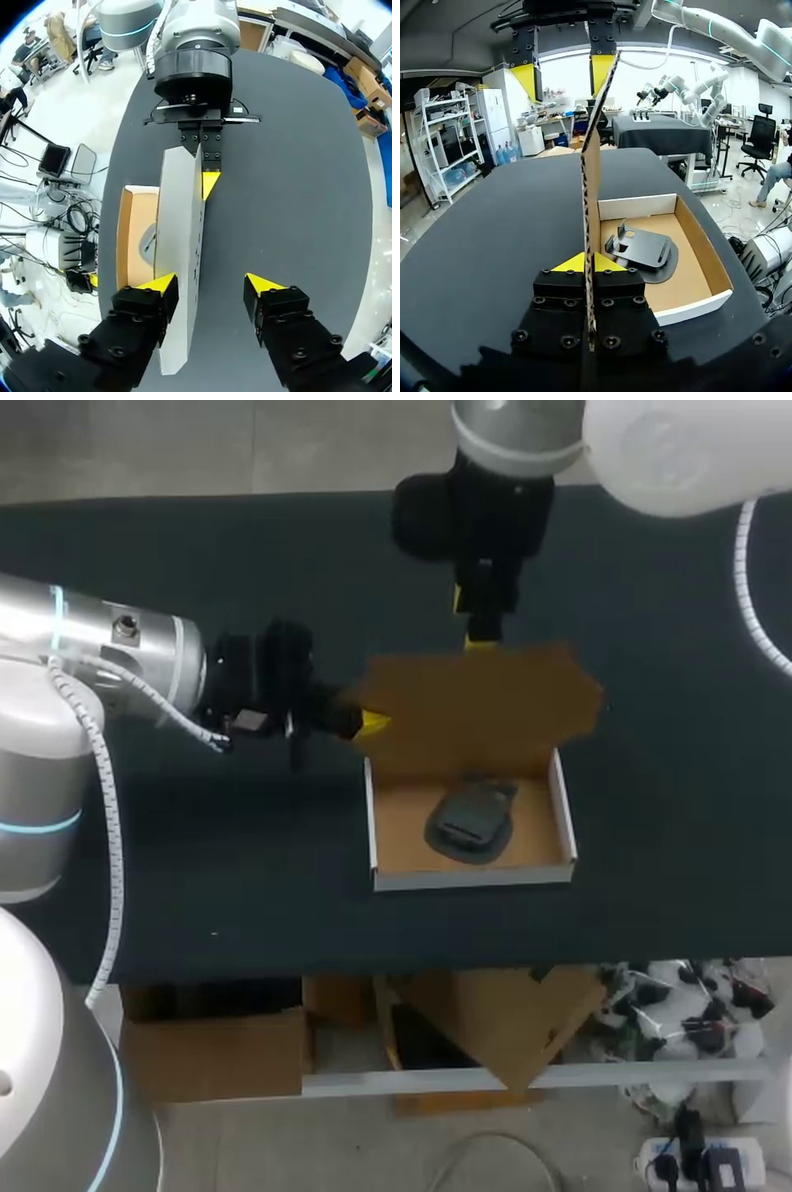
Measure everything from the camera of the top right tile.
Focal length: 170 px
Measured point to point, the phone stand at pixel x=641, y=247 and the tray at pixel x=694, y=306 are 108 millimetres apart.
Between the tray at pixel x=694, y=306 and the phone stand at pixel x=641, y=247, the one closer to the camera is the tray.
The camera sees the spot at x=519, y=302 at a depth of 167 millimetres.
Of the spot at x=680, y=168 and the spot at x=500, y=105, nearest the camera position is the spot at x=680, y=168.
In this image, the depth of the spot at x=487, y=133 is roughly 3177 millimetres.
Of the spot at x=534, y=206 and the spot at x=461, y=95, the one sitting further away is the spot at x=461, y=95.
